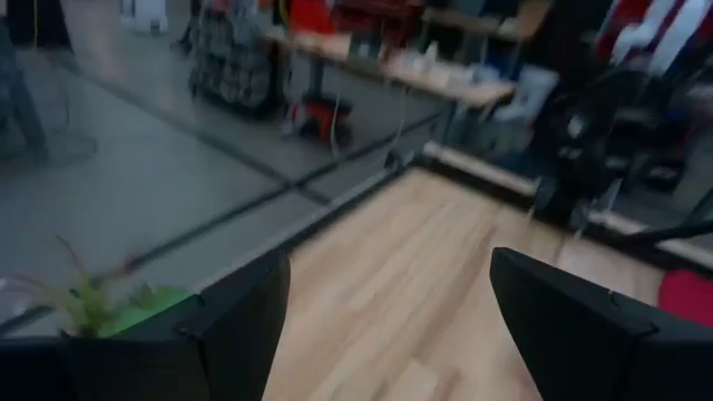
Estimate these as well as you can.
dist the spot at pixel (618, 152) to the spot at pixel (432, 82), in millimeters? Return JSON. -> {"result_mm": 1784}
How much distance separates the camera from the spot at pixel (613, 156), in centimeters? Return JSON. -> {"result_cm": 62.6}
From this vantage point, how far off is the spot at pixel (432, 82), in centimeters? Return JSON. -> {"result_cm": 227.6}
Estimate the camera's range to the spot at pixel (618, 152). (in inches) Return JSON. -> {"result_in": 24.6}
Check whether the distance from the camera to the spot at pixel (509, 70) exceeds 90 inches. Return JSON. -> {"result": true}
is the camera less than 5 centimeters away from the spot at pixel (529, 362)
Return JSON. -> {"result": false}
